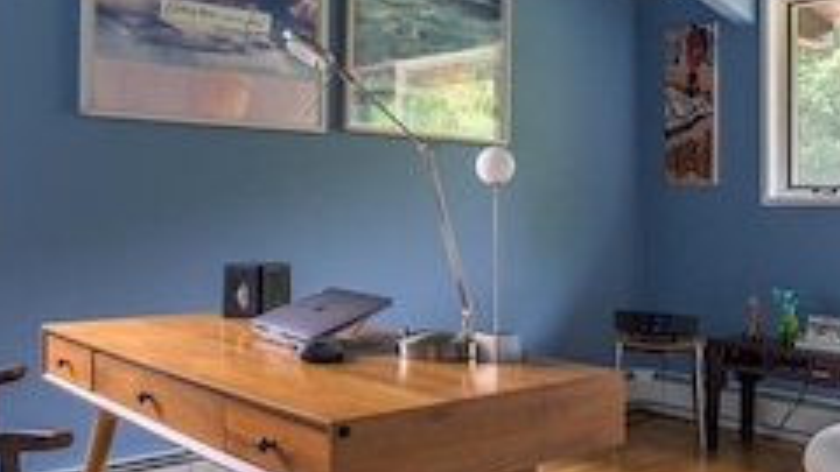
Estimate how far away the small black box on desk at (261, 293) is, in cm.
233.1
